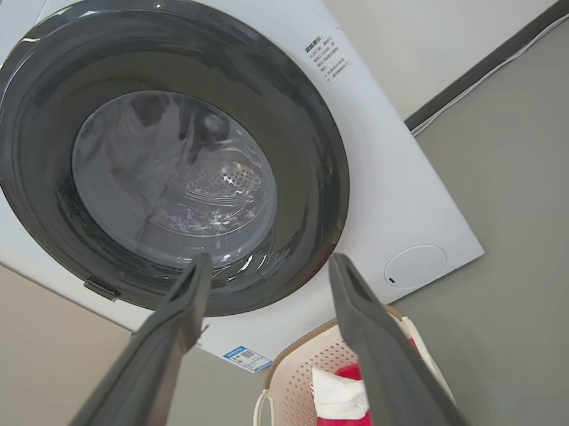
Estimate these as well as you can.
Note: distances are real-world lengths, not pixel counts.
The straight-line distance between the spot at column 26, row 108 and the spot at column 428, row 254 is 0.658 m.
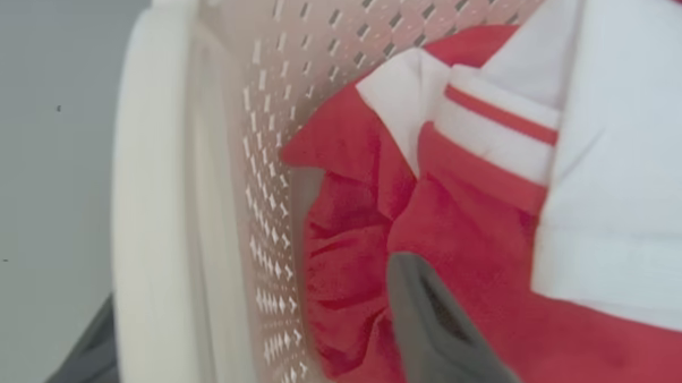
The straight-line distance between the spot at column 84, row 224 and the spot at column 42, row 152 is 0.038 m.
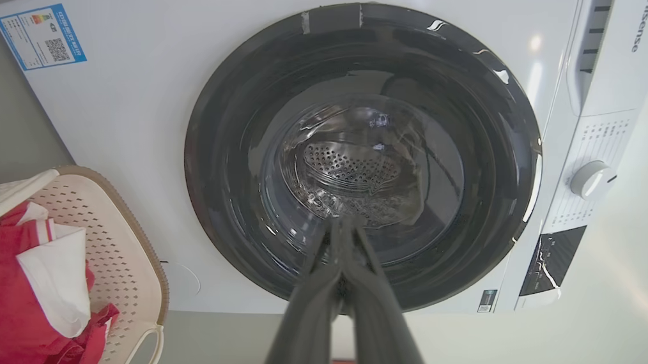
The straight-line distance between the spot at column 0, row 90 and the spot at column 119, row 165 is 0.168 m.
